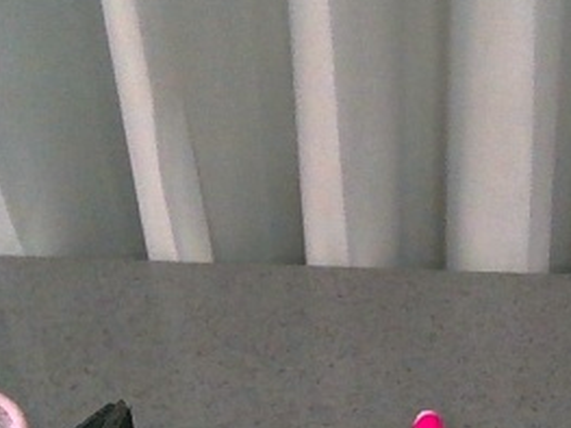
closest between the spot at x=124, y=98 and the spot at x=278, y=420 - the spot at x=278, y=420
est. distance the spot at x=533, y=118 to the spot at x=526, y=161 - 0.035 m
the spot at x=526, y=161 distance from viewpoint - 0.588 m
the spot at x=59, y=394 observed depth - 0.554 m
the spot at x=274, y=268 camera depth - 0.669 m
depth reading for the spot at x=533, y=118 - 0.568 m
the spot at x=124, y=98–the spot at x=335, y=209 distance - 0.166 m
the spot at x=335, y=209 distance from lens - 0.637 m
